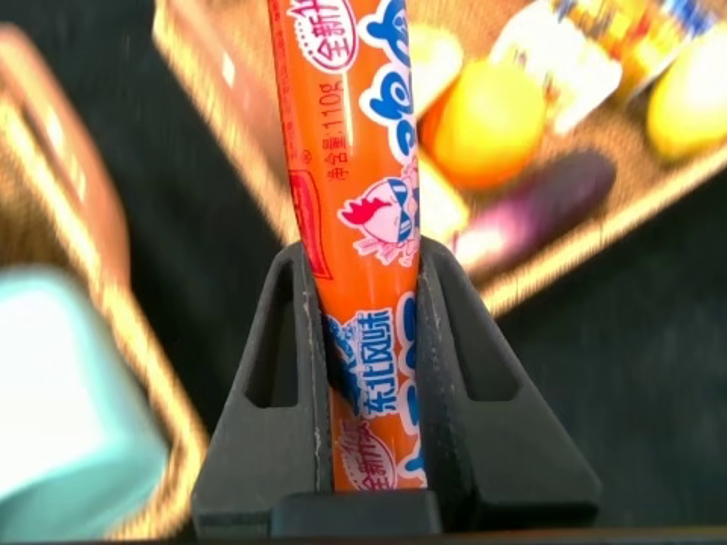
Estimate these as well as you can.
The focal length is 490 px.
Question: Measured from the camera, is the surface at (6, 368) farther than the surface at (544, 227)?
Options: Yes | No
Answer: No

Question: Which is at less depth: the surface at (253, 364) or the surface at (708, 341)?
Options: the surface at (253, 364) | the surface at (708, 341)
Answer: the surface at (253, 364)

Question: depth from camera for the surface at (2, 362)
Options: 2.1 cm | 8.3 cm | 16.4 cm | 4.2 cm
Answer: 16.4 cm

